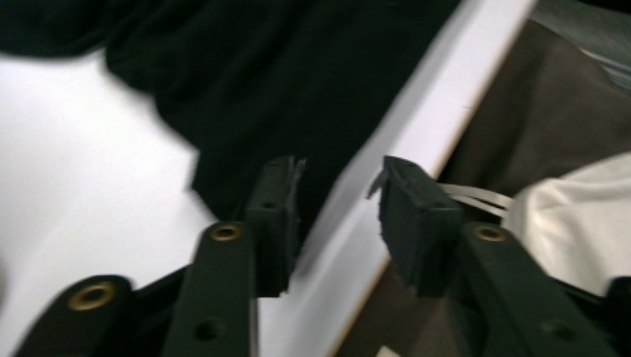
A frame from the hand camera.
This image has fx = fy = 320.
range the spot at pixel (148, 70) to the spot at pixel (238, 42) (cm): 5
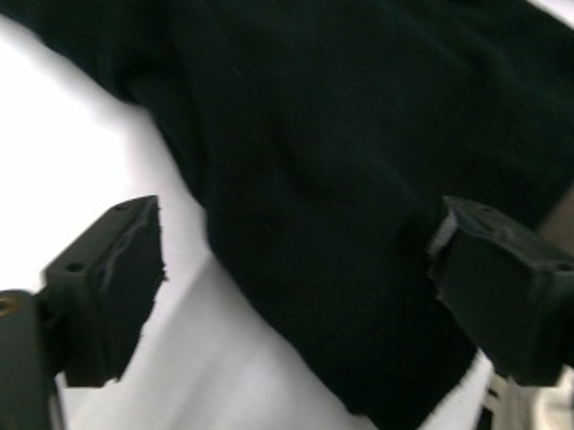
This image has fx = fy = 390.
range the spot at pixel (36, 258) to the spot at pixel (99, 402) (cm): 5
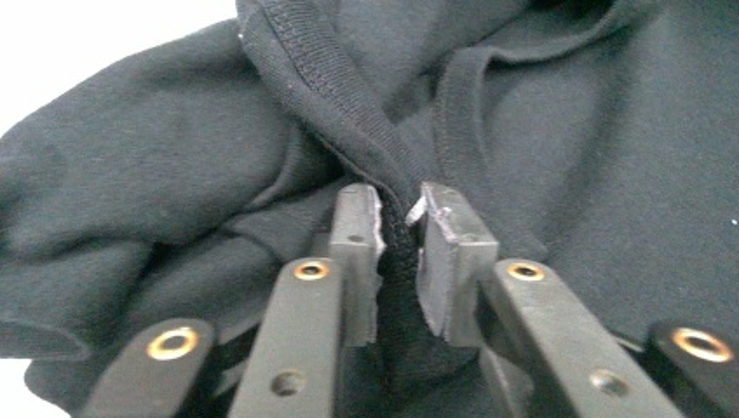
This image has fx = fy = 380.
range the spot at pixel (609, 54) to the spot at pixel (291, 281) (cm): 18
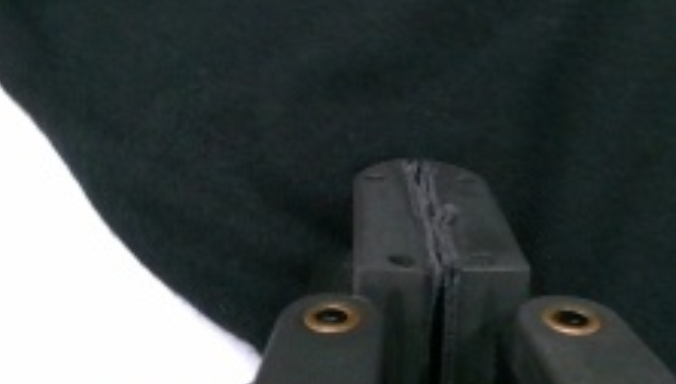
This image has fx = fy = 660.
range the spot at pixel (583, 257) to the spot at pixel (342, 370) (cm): 7
